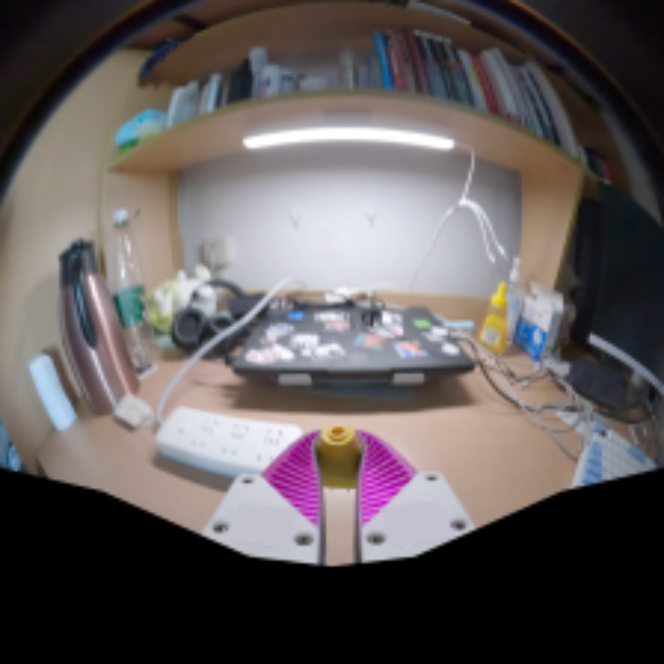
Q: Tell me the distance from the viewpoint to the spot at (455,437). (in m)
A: Depth: 0.290 m.
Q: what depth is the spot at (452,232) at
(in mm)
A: The spot at (452,232) sits about 678 mm away.
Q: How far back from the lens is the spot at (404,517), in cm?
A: About 6.8 cm from the camera.
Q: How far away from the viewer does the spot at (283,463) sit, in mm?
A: It's roughly 108 mm from the lens.
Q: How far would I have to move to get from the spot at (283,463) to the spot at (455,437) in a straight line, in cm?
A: That's roughly 26.9 cm.
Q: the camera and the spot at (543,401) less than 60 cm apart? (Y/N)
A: Y
